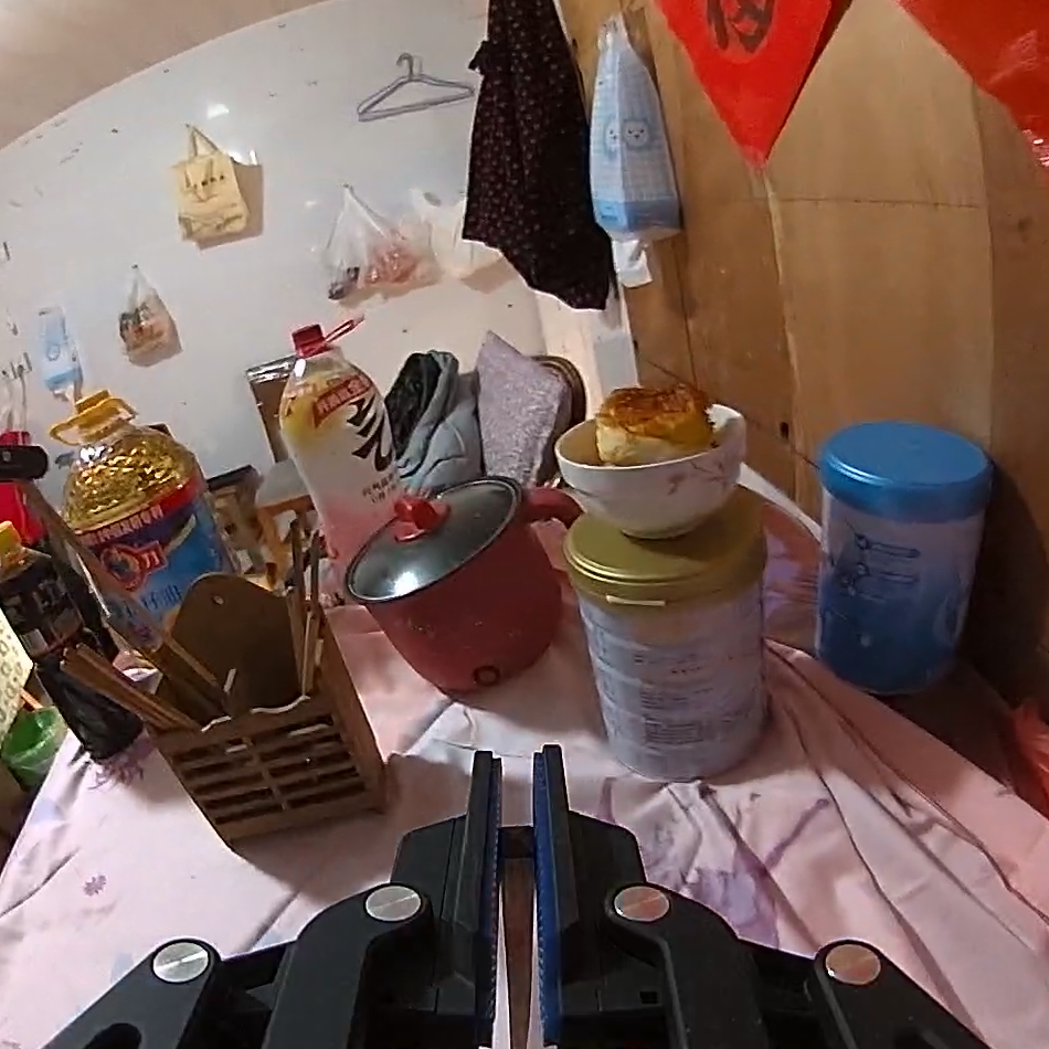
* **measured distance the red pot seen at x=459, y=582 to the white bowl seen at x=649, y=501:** 18.9 cm
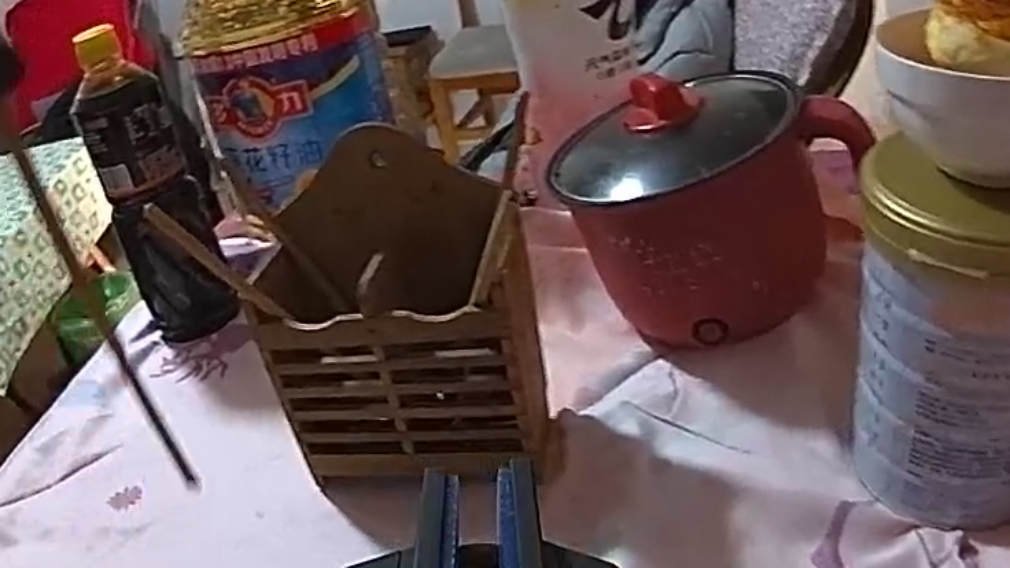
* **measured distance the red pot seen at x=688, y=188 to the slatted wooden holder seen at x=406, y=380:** 18.5 cm
